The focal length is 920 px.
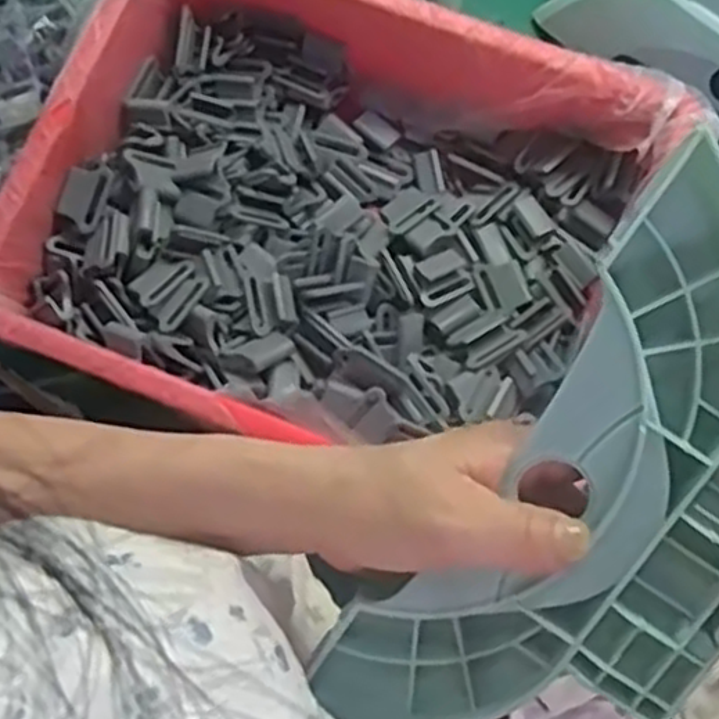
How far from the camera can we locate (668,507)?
0.316 m

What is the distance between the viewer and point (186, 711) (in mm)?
273

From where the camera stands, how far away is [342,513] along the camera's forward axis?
32.0cm

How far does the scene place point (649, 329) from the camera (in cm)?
31.2

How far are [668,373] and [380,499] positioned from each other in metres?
0.110

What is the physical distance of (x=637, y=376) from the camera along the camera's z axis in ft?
1.007

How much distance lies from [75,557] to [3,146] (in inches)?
12.91

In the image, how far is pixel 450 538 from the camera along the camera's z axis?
1.019 feet

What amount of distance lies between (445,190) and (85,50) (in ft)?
0.740

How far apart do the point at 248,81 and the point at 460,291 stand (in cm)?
19.0

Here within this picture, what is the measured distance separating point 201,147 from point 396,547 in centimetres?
32.7

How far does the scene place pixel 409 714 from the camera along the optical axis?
35.2cm

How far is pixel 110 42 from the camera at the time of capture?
52.9cm

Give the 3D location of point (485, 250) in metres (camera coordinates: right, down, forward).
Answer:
(0.078, -0.068, 0.559)

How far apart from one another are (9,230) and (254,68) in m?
0.186

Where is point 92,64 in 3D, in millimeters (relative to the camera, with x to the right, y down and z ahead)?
(-151, -169, 522)

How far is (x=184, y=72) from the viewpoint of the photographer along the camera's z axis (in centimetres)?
57.0

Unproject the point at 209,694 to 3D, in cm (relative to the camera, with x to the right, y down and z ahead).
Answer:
(-4.4, 9.9, 28.1)
